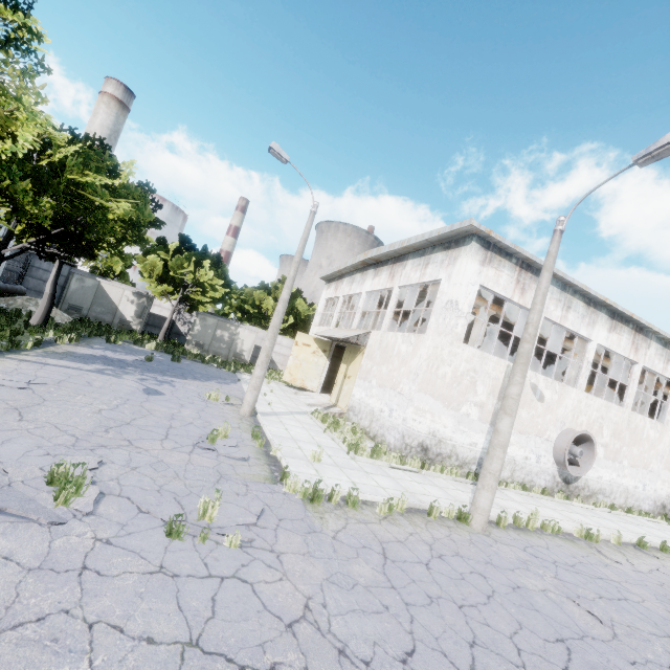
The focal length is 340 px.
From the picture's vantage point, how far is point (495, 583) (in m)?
6.41

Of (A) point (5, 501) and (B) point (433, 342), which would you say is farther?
(B) point (433, 342)

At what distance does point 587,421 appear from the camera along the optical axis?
56.0ft

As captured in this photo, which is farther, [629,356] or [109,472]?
[629,356]

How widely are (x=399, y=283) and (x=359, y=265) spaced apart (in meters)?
6.35

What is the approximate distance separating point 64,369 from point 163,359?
8.56m

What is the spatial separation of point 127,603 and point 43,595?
0.78 meters

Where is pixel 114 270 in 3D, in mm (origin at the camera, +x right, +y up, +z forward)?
(-23866, 6973, 36281)

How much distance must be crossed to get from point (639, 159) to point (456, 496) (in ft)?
35.0

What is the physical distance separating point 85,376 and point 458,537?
1236 cm

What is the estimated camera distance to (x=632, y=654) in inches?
218

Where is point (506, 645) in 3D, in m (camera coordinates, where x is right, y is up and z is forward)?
(2.45, -4.44, 4.79)

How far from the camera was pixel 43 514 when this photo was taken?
4.36 meters

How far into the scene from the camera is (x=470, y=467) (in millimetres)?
14461

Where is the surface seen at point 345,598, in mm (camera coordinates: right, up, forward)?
(154, -3696, 4703)

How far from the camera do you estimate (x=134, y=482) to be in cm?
591

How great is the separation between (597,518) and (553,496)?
1881mm

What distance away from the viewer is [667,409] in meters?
19.8

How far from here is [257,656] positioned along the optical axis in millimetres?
3432

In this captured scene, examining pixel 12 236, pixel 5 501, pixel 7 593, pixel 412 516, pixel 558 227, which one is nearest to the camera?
pixel 7 593

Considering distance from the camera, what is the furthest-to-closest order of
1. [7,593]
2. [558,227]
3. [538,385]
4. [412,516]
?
[538,385], [558,227], [412,516], [7,593]

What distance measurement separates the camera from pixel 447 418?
13.9 m

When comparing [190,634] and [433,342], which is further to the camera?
[433,342]
